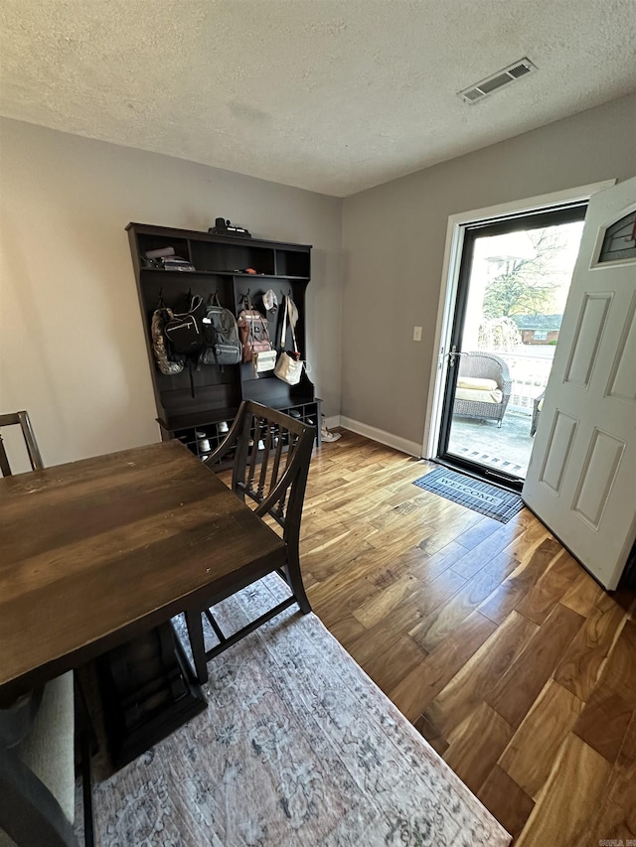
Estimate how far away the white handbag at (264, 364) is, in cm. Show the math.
Opposite edges: (274, 349), (257, 376)
True span ≈ 27.9 cm
Span in pixels = √((274 - 257)² + (376 - 349)²) = 32 px
Focal length ≈ 340 px
Depth = focal length × true span / span in pixels = 340 × 27.9 / 32 = 296.4 cm
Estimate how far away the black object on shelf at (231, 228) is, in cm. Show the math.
Opposite edges: (209, 228), (251, 236)
True span ≈ 32.8 cm
Span in pixels = √((251 - 209)² + (236 - 228)²) = 43 px
Depth = focal length × true span / span in pixels = 340 × 32.8 / 43 = 259.3 cm
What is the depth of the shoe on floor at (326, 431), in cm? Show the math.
Opposite edges: (321, 414), (321, 442)
True span ≈ 31.6 cm
Span in pixels = 442 - 414 = 28 px
Depth = focal length × true span / span in pixels = 340 × 31.6 / 28 = 383.7 cm
